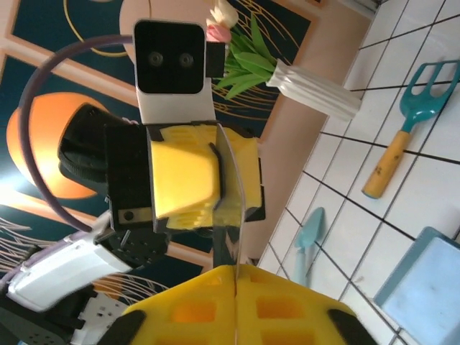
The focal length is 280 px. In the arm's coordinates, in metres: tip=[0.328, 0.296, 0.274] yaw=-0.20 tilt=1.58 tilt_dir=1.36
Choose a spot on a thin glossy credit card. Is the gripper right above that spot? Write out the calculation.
Thin glossy credit card: pixel (230, 194)
Going straight down, the gripper lands: right of the picture
Offset right in the picture ≈ 0.019 m, ignoring height (the point only appears left of the landing spot because of the viewpoint)
Offset up in the picture ≈ 0.019 m
Picture right, in the arm's axes = (cos(yaw), sin(yaw)) = (cos(-0.20), sin(-0.20)) = (0.980, -0.199)
Picture up, in the arm's axes = (-sin(yaw), cos(yaw)) = (0.199, 0.980)
Move = offset right * picture right + offset up * picture up = 0.019 * (0.980, -0.199) + 0.019 * (0.199, 0.980) = (0.022, 0.015) m
New position = tip + move = (0.328, 0.296) + (0.022, 0.015) = (0.350, 0.311) m
Distance to move = sqrt(0.022^2 + 0.015^2) = 0.027 m
Lined up (within 0.02 m)? 0.027 >= 0.02, so no
